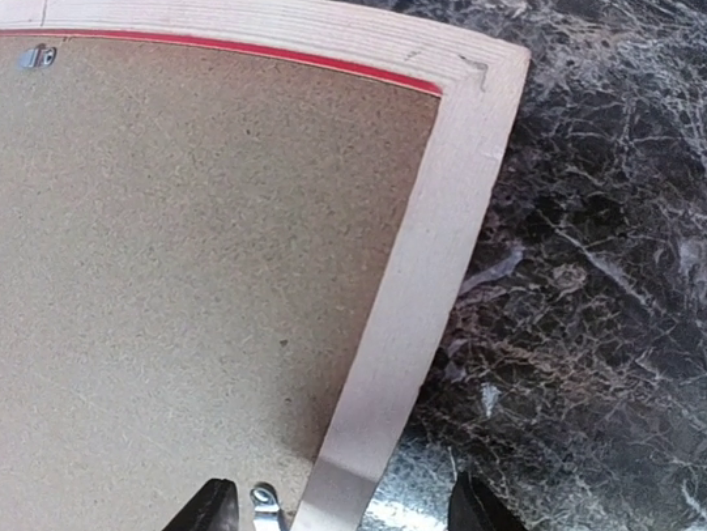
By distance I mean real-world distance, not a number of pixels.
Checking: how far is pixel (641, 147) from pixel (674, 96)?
Roughly 1.9 centimetres in a straight line.
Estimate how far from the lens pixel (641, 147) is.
Its depth is about 9.6 centimetres.
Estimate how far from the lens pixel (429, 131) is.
Looks like 9.9 centimetres.
